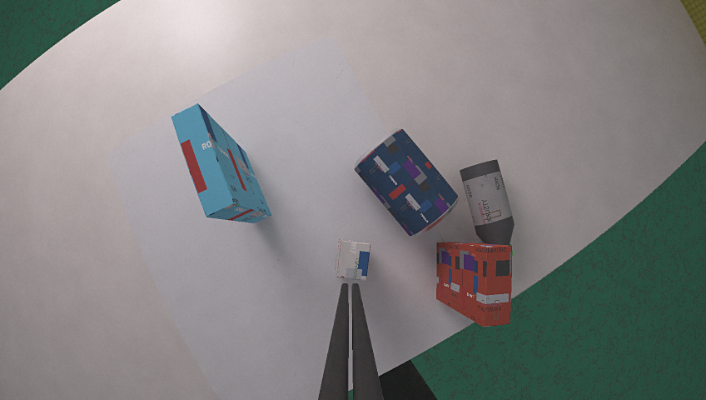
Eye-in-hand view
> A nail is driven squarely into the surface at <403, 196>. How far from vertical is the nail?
33°
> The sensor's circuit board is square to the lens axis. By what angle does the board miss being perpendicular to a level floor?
84°
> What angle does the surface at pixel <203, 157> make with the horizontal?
0°
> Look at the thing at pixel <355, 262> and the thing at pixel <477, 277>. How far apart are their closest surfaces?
10 cm
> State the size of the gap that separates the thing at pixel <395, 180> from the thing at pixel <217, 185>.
11 cm
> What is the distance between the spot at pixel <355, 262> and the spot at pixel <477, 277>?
12 cm
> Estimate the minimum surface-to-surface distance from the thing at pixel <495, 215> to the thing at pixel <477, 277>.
2 cm
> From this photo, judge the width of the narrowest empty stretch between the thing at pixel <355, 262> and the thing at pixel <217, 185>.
9 cm
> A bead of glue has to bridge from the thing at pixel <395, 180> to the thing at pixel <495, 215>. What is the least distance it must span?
2 cm
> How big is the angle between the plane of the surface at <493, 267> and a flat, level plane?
0°
